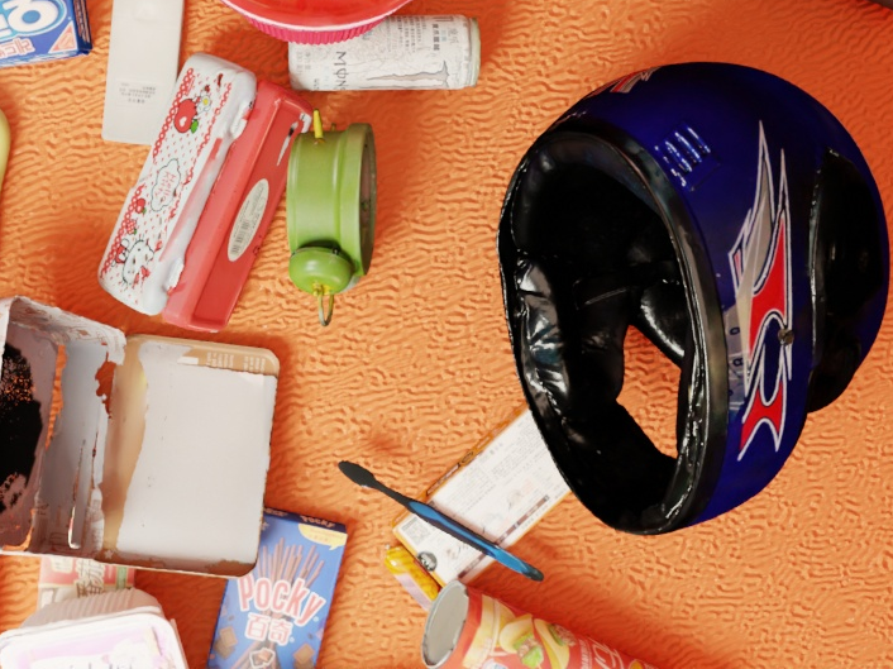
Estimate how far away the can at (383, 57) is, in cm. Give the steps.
Edges: (288, 53), (480, 52)
Physical size across the view: about 15.0 cm
Size in pixels = sqrt((480 - 288)^2 + (53 - 52)^2) = 192 px
Focal length: about 1160 px
Depth = focal length * physical size / size in pixels = 1160 * 15.0 / 192 = 90.6 cm
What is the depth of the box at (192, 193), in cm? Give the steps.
Edges: (248, 70), (146, 315)
Physical size across the view: about 20.5 cm
Size in pixels = sqrt((248 - 146)^2 + (315 - 70)^2) = 265 px
Depth = focal length * physical size / size in pixels = 1160 * 20.5 / 265 = 89.7 cm
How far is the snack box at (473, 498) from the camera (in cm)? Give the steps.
Edges: (419, 562), (547, 447)
Physical size across the view: about 13.8 cm
Size in pixels = sqrt((547 - 419)^2 + (562 - 447)^2) = 172 px
Depth = focal length * physical size / size in pixels = 1160 * 13.8 / 172 = 93.1 cm
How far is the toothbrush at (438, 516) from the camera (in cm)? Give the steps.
Edges: (338, 464), (543, 579)
Physical size across the view: about 18.5 cm
Size in pixels = sqrt((543 - 338)^2 + (579 - 464)^2) = 235 px
Depth = focal length * physical size / size in pixels = 1160 * 18.5 / 235 = 91.3 cm
